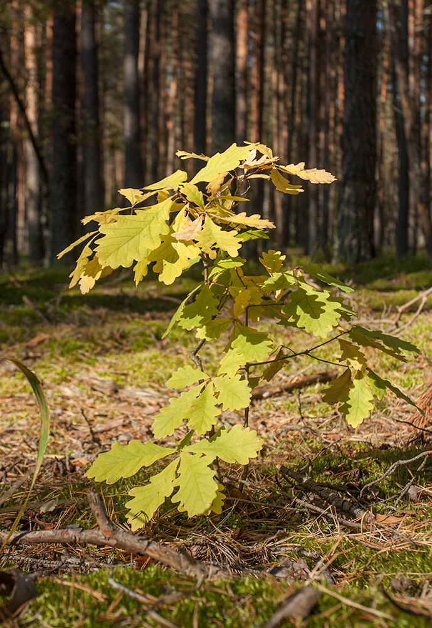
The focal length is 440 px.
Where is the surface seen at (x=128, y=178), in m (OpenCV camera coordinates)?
(-1.86, -2.89, 9.31)

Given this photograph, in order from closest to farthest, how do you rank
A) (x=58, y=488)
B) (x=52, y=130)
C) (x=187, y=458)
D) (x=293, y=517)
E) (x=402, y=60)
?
(x=187, y=458) → (x=293, y=517) → (x=58, y=488) → (x=402, y=60) → (x=52, y=130)

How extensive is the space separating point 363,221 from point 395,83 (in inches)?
401

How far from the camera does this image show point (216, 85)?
6.83 metres

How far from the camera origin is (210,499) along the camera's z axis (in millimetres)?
1140

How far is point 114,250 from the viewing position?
1217 mm

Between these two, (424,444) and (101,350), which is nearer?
(424,444)

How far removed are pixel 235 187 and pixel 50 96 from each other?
8082mm

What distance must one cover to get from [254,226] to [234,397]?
0.50m

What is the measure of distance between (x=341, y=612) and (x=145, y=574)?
484 mm

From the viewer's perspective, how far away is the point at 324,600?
878 mm

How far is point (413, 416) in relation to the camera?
215cm

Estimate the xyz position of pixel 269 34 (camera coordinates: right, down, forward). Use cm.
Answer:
(314, -1621, 2542)

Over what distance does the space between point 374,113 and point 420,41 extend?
336 inches

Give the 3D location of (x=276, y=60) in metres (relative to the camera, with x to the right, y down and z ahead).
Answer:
(2.35, -9.88, 17.08)

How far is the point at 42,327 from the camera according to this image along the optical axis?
4.39m

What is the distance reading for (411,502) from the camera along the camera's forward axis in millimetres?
1587

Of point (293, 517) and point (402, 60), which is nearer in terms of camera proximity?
point (293, 517)

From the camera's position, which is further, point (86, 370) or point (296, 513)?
point (86, 370)

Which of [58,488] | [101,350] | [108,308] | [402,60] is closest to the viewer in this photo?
[58,488]

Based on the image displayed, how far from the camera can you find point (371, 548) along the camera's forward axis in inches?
52.4

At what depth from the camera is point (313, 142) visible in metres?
13.0

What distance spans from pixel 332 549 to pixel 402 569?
0.20 meters
